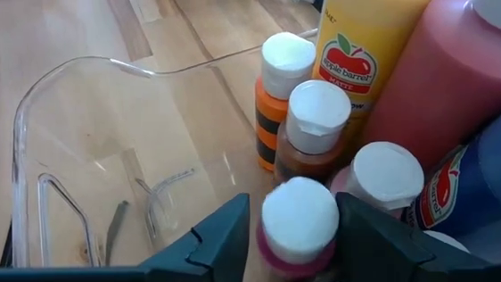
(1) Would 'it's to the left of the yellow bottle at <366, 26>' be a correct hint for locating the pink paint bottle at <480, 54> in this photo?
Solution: no
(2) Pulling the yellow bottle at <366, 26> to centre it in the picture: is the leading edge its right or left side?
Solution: left
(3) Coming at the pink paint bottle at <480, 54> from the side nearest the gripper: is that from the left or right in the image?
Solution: left
